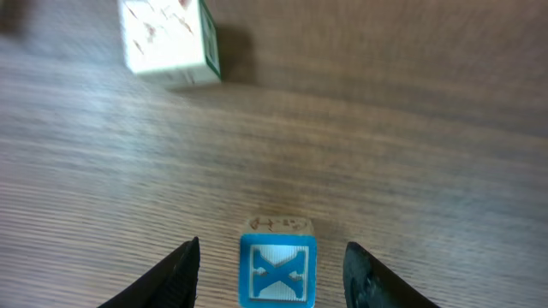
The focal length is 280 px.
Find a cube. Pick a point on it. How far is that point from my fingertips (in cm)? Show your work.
Where the fingertips would meet: pixel (270, 255), depth: about 9.5 cm
Cube: pixel (278, 247), depth: about 10.3 cm
Ahead = object depth - fingertip depth = 10.3 - 9.5 = 0.8 cm
Right of the fingertips: about 0.3 cm
Down from the fingertips: about 0.0 cm
Total distance = sqrt(ahead^2 + right^2 + down^2) = sqrt(0.8^2 + 0.3^2 + 0.0^2) = 0.9 cm
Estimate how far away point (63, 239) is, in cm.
14.0
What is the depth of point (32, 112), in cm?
14.0
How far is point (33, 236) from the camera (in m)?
0.140
